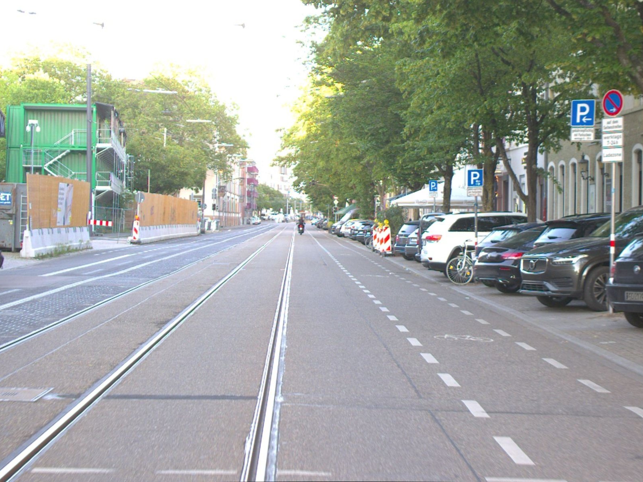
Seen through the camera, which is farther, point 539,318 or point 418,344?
point 539,318

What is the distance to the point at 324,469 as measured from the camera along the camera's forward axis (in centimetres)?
842

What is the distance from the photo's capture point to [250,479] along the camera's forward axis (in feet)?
26.6

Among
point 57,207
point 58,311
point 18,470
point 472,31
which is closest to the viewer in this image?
point 18,470

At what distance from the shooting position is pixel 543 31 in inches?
1051

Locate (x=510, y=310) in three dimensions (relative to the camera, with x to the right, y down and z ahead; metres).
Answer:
(3.34, 1.22, 24.28)

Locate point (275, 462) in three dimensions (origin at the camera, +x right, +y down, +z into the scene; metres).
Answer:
(-0.29, 1.38, 8.64)

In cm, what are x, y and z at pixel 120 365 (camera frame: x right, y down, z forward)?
(-204, 126, 1401)

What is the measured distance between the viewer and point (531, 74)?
31527 mm

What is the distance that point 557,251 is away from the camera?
22.9 metres

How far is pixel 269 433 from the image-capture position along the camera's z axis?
393 inches

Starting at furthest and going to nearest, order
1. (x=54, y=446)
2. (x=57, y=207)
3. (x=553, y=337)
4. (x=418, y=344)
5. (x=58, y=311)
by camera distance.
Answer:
(x=57, y=207) → (x=58, y=311) → (x=553, y=337) → (x=418, y=344) → (x=54, y=446)

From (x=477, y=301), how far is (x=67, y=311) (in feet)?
29.7

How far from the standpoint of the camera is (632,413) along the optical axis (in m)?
11.6

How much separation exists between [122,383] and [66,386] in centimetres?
61

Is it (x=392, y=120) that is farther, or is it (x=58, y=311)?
(x=392, y=120)

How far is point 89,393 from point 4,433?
2148 millimetres

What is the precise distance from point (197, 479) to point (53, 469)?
92cm

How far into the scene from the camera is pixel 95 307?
22.3 metres

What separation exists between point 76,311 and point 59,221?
3223cm

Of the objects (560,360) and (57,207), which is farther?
(57,207)

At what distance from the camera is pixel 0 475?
8.09 metres

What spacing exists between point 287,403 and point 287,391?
0.44 m
